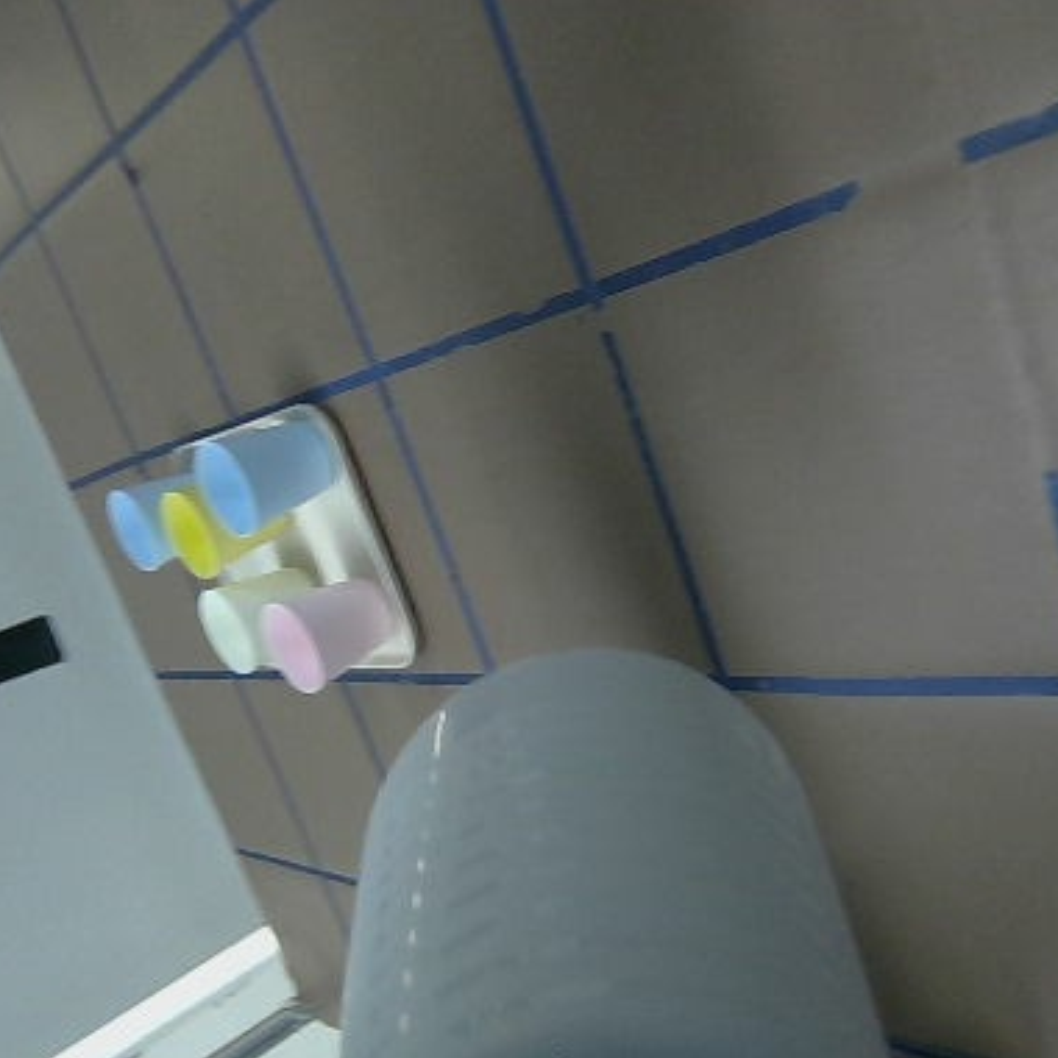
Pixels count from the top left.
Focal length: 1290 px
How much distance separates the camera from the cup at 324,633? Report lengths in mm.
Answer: 990 millimetres.
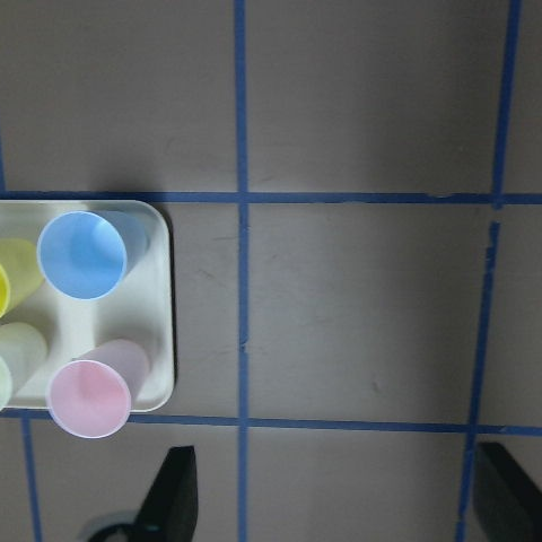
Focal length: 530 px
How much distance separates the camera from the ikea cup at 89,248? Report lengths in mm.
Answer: 496 millimetres.
